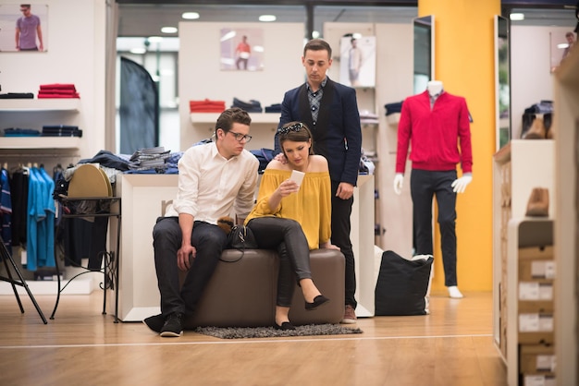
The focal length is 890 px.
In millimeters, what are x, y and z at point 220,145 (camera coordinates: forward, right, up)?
(4605, -356, 246)

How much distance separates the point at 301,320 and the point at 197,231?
0.69m

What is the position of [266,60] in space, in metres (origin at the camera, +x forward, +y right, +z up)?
(8.41, -0.21, 1.25)

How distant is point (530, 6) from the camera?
884 cm

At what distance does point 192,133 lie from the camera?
8406 mm

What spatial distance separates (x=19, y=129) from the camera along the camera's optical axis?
7.45 m

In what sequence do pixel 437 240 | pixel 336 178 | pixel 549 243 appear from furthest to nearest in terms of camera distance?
pixel 437 240 → pixel 336 178 → pixel 549 243

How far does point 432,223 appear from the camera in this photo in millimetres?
6723

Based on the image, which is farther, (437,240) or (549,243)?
(437,240)

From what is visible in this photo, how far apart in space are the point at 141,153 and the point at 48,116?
3047 millimetres

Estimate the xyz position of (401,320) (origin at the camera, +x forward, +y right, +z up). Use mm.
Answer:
(4871, 614, -700)

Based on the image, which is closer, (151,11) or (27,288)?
(27,288)

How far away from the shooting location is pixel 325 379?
9.92 feet

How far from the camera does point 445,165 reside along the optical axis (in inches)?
257

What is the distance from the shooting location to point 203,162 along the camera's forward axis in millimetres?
4605

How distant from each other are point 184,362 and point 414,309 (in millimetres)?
2101

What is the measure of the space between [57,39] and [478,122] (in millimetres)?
3659

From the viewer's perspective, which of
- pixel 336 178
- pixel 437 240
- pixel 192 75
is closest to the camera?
pixel 336 178

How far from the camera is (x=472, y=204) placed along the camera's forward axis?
6984 millimetres

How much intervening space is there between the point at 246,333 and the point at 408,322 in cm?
105

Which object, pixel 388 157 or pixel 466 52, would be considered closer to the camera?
pixel 466 52

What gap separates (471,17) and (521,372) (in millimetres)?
4767

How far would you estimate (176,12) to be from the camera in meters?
8.71
